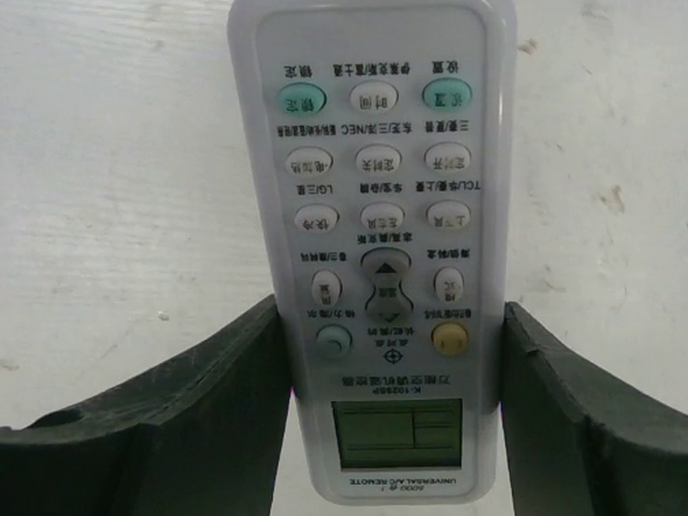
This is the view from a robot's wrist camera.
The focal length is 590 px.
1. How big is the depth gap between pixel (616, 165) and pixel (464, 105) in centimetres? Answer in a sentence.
Taking pixel (464, 105) as the reference, pixel (616, 165) is farther away by 19.7 cm.
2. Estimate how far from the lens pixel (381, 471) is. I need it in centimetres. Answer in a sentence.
Pixel (381, 471) sits 15.0 cm from the camera.
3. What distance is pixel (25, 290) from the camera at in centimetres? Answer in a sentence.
From where the picture was taken, pixel (25, 290) is about 28.0 cm away.
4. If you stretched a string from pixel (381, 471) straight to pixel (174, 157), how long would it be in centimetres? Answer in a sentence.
Going straight from pixel (381, 471) to pixel (174, 157) covers 17.5 cm.
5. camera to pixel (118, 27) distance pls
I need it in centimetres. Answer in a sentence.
The distance from the camera to pixel (118, 27) is 24.9 cm.
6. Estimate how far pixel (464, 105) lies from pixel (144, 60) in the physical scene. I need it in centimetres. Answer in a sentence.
The distance of pixel (144, 60) from pixel (464, 105) is about 19.4 cm.
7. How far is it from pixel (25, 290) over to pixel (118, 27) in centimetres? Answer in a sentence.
Taking depth into account, pixel (25, 290) and pixel (118, 27) are 12.2 cm apart.
